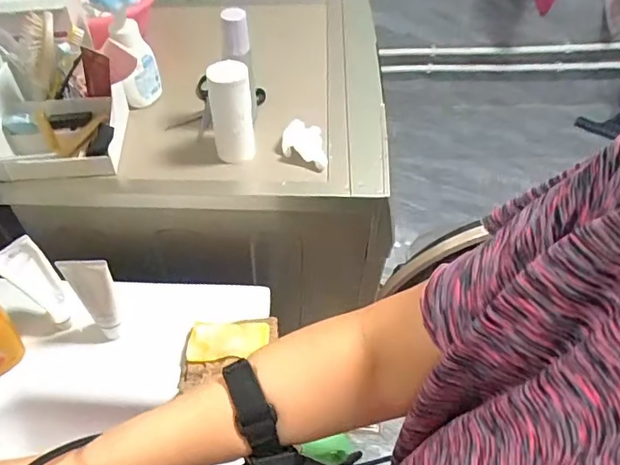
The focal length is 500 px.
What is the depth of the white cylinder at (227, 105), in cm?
66.8
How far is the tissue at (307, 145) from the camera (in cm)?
71.2
